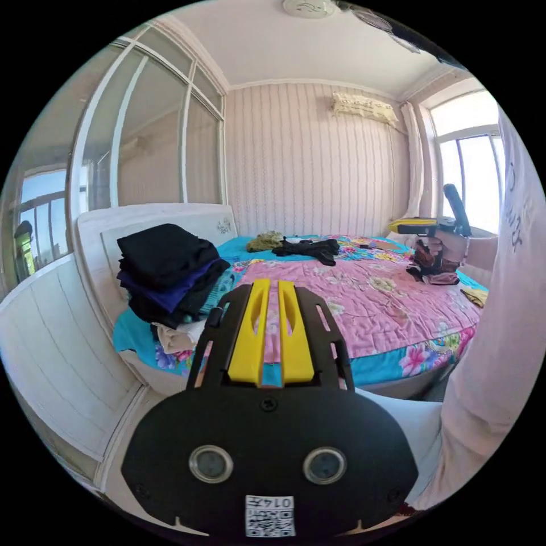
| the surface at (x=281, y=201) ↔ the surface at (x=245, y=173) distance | 0.7 m. |
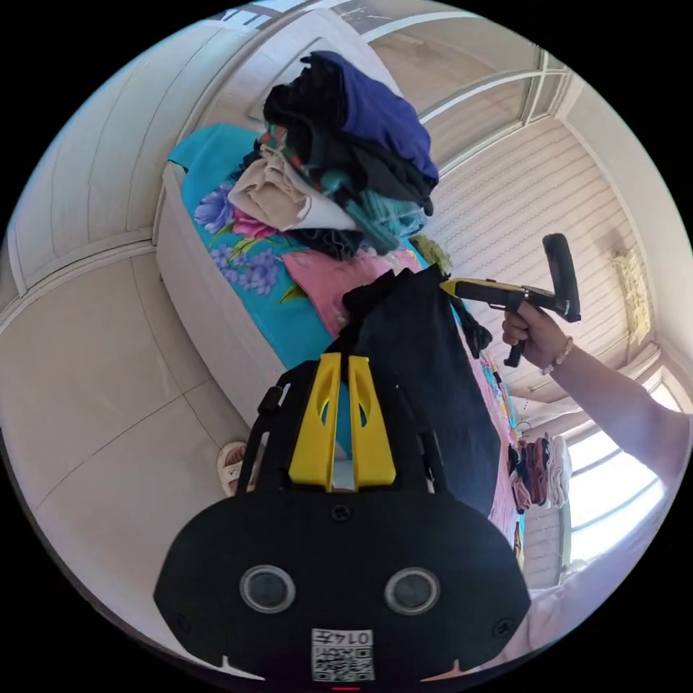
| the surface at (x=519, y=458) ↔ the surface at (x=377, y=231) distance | 1.2 m. |
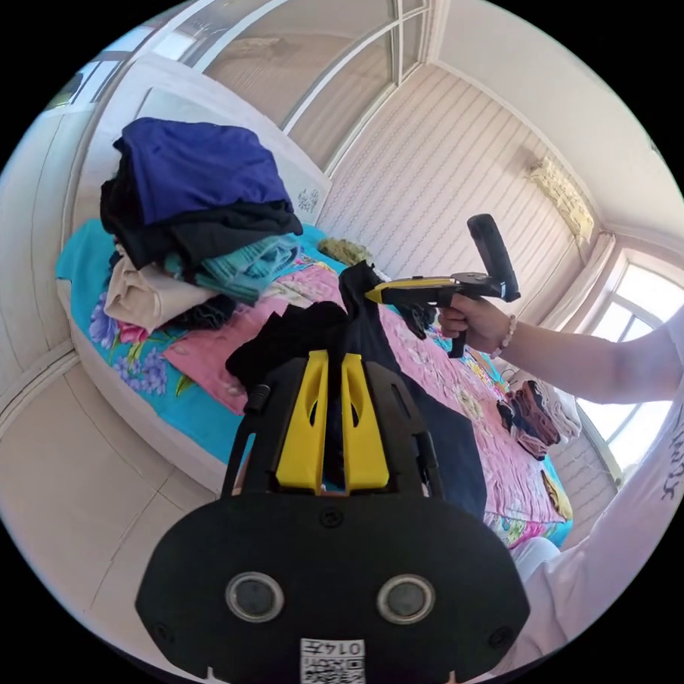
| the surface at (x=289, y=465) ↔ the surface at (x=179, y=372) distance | 0.3 m. |
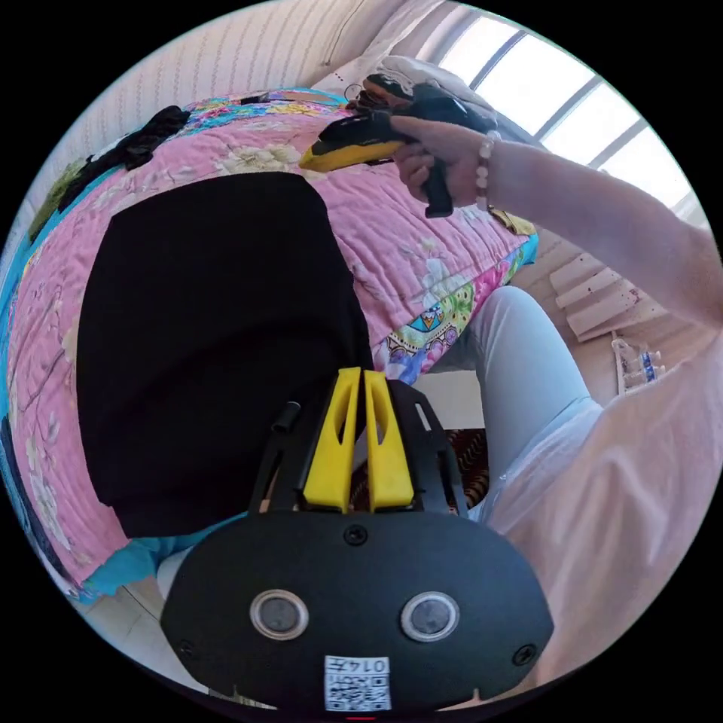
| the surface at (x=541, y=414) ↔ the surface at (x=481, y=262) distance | 0.3 m. |
